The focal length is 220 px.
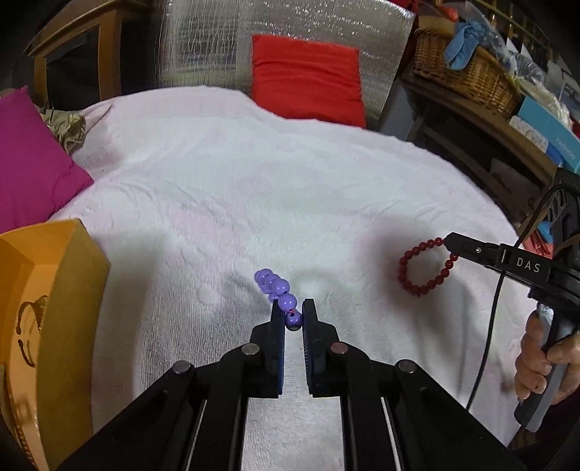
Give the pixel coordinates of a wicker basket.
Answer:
[467,69]

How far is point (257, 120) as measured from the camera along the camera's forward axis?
0.371 metres

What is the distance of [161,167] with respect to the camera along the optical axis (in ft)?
0.947

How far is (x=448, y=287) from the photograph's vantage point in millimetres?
205

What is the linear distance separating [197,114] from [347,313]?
429mm

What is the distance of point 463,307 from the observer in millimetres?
190

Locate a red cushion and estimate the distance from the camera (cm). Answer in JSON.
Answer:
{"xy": [308, 80], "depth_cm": 56.7}

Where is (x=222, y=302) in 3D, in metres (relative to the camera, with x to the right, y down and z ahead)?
(-0.053, 0.042, 0.166)

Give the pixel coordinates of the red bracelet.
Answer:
(424,268)

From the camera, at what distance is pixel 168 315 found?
5.81 inches

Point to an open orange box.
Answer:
(50, 326)

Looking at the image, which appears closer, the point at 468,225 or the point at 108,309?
the point at 108,309

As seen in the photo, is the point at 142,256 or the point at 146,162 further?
the point at 146,162

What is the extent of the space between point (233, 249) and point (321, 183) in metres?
0.158

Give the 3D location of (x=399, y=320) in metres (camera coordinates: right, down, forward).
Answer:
(0.098, 0.064, 0.176)

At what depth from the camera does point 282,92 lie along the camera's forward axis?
1.835ft

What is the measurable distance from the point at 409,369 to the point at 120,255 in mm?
234

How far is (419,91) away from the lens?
64.9cm

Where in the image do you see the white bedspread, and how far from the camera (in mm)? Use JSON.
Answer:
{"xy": [290, 188], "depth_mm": 270}

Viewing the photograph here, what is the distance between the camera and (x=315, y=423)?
0.378 feet

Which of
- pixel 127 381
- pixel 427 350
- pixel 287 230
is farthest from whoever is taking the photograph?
pixel 287 230

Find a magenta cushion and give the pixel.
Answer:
(28,167)

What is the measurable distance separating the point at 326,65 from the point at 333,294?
789 mm
